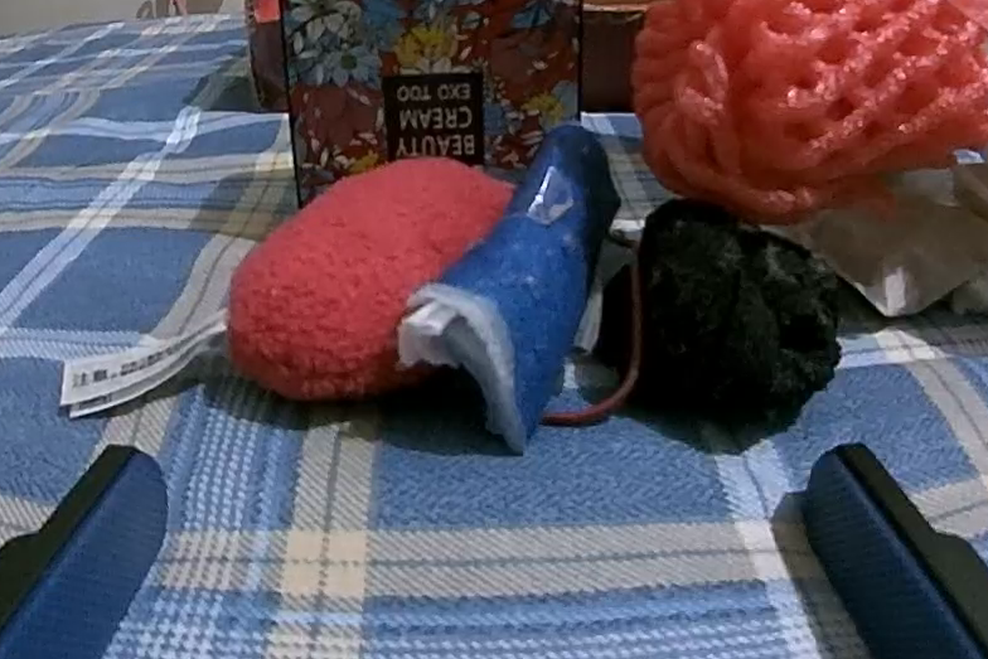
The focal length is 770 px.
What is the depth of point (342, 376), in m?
0.119
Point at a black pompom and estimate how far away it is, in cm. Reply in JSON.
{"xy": [737, 306], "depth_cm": 11.7}
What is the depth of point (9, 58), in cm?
43.9
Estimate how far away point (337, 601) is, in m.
0.093
